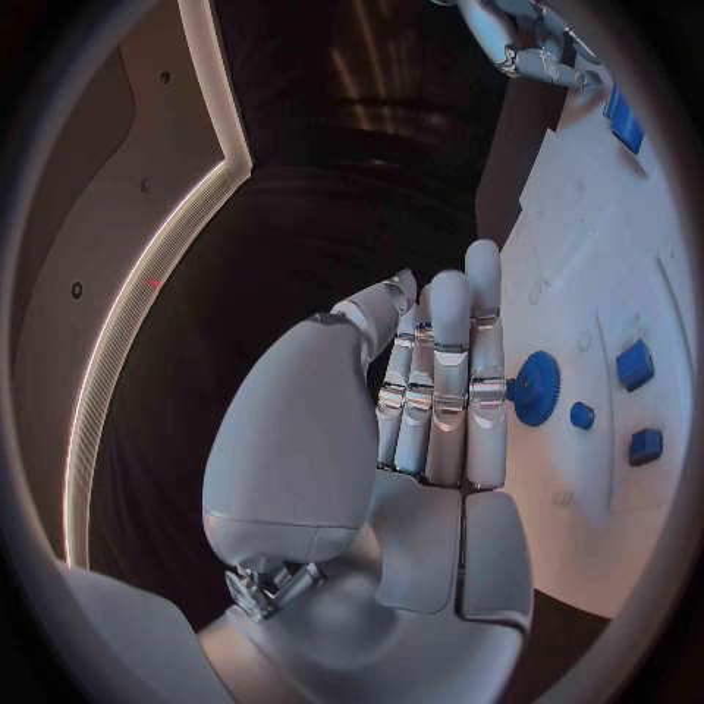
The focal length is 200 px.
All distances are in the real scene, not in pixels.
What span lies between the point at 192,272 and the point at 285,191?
2.242ft

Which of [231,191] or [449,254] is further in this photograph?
[231,191]

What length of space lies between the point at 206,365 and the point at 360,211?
3.052ft

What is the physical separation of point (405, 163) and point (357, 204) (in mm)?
384

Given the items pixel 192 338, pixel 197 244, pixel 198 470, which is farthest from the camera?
pixel 197 244

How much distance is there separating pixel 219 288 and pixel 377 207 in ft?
2.846

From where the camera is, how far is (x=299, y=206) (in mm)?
988

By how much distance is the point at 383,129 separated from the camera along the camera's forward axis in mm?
843

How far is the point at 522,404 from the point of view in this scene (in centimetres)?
15.2

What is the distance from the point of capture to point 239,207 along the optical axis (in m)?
1.059

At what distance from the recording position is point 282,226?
93.9 cm

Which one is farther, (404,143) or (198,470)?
(404,143)

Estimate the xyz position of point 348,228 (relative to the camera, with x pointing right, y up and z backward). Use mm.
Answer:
(-32, 489, -900)

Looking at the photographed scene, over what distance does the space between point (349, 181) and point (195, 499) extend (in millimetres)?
1459

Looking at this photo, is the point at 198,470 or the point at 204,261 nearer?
the point at 198,470

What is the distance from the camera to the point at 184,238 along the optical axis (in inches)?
37.08

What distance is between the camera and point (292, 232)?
91.4cm

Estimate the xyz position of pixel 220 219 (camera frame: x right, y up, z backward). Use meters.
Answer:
(-0.896, 0.719, -1.043)

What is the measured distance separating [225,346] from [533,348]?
2.984 feet

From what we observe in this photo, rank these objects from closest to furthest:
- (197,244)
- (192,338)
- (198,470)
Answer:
(198,470) < (192,338) < (197,244)

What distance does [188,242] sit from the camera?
0.979 metres

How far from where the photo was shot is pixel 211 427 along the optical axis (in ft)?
1.999

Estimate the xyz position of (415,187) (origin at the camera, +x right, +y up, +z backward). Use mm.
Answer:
(356, 782, -985)
